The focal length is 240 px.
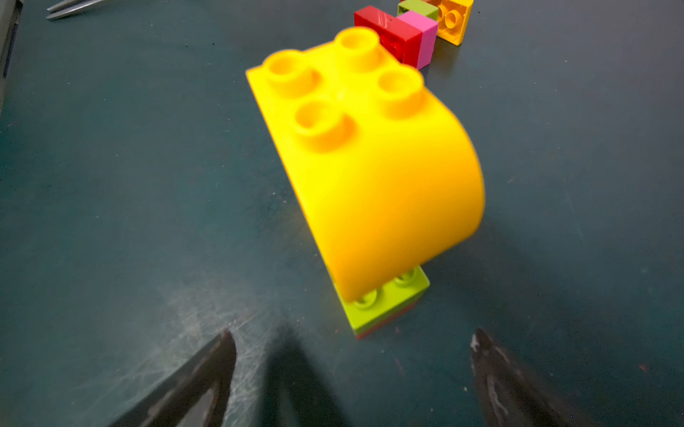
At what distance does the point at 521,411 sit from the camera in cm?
7.1

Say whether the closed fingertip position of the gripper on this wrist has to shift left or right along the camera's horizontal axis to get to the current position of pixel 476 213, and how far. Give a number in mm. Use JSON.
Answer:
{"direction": "right", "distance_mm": 32}

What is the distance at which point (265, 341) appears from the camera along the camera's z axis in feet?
0.386

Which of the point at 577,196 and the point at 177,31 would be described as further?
the point at 177,31

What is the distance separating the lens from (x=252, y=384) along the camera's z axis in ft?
0.358

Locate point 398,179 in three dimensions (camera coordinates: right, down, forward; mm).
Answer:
(12, -7, 54)

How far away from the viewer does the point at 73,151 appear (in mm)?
187

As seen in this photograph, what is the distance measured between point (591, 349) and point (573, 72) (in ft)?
0.743

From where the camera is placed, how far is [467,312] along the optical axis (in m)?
0.121

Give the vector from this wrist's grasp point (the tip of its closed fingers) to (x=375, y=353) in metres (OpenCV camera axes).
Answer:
(0.014, 0.013, 0.018)

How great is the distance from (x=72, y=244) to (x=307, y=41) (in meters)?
0.257

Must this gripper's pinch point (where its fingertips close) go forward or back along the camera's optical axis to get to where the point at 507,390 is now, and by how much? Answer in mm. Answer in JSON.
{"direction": "back", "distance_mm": 19}

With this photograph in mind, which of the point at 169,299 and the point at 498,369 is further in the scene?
the point at 169,299

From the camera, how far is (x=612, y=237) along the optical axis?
0.139m

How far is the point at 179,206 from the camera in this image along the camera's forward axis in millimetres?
159

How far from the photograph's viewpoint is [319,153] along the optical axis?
55 mm

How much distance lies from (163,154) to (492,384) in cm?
23.4

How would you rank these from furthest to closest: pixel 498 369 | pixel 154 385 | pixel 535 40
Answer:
pixel 535 40
pixel 154 385
pixel 498 369

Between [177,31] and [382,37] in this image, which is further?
[177,31]

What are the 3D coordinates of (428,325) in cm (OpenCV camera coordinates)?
(4.1, 5.3, 11.9)

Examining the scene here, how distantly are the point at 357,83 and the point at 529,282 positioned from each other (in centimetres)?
13.2

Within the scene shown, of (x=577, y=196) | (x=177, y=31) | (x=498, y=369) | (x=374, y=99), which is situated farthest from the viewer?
(x=177, y=31)

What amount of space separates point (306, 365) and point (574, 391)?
118mm

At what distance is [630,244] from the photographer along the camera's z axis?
5.35 inches

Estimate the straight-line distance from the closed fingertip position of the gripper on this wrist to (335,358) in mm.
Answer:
24

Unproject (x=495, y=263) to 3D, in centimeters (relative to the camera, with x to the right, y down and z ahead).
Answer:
(8.3, 2.8, 13.3)

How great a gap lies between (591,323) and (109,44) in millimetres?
477
